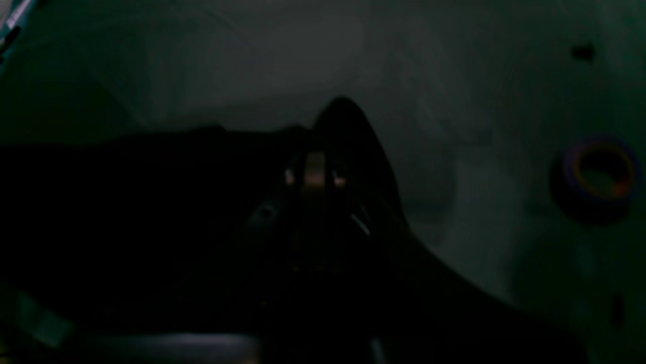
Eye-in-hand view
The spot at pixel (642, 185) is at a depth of 7.1 inches.
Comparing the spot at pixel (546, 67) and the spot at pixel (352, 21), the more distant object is the spot at pixel (352, 21).
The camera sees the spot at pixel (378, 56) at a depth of 10.1 inches.
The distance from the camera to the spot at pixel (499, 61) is 9.0 inches.
